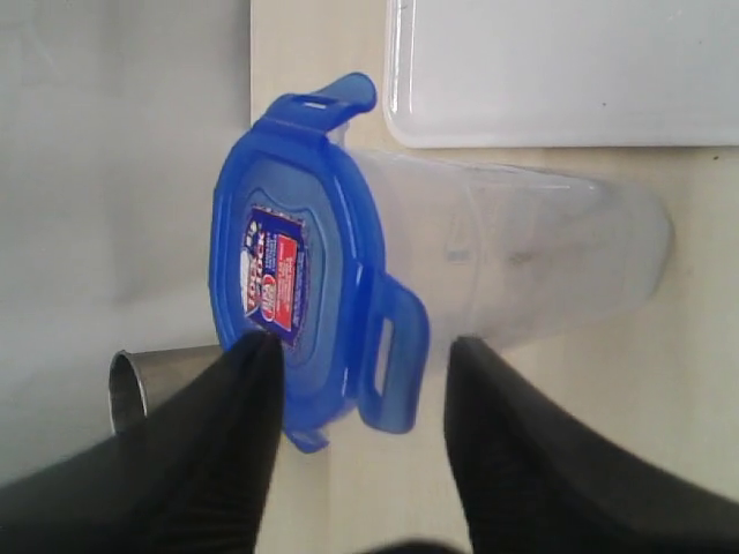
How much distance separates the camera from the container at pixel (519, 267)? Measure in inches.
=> around 7.0 inches
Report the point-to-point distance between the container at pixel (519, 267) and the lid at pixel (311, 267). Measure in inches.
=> around 2.8 inches
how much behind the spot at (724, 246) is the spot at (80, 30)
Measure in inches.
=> around 8.9 inches
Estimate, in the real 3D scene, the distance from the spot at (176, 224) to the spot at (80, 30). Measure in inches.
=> around 6.7 inches
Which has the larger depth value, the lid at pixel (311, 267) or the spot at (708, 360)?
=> the spot at (708, 360)
